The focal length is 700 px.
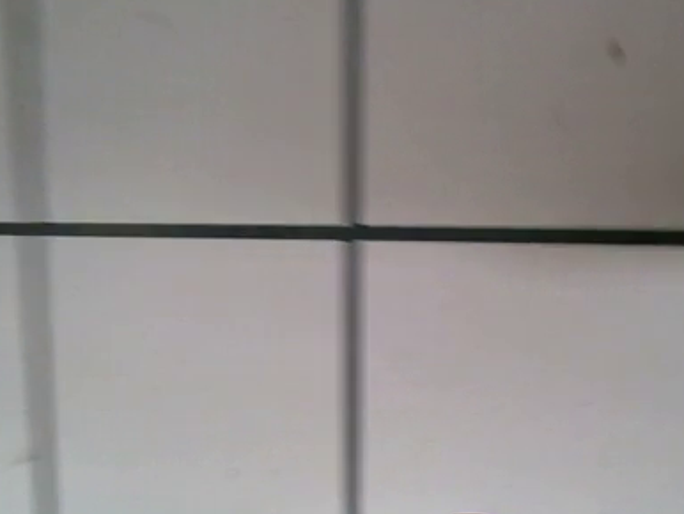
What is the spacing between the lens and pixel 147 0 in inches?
7.73

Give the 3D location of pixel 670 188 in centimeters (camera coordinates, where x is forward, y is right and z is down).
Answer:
(15.3, 7.4, -1.5)

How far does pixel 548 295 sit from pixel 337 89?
0.239 feet

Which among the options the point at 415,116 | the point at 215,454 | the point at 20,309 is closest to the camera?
the point at 415,116

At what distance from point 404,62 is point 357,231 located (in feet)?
0.140

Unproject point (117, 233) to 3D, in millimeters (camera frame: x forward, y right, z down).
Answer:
(204, -63, -6)

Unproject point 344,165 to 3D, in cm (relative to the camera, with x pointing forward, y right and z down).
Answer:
(17.9, 0.1, -2.3)

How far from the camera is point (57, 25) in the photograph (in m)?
0.207

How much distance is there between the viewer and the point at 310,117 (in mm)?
182

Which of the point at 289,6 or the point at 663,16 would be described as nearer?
the point at 663,16

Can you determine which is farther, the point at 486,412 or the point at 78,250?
the point at 78,250

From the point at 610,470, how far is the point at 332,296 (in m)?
0.081

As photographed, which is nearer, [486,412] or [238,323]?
[486,412]

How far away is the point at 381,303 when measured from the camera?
17.7 centimetres

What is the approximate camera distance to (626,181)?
0.156 m

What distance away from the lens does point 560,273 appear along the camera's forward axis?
162 millimetres

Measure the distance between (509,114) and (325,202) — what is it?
0.051 meters

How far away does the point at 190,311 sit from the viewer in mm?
197

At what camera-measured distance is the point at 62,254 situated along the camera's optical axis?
0.690 feet

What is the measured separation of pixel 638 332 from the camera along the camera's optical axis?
15.6 centimetres

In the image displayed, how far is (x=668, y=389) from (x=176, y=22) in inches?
6.14

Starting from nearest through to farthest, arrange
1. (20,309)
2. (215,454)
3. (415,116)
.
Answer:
(415,116)
(215,454)
(20,309)

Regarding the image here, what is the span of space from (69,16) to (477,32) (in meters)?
0.115
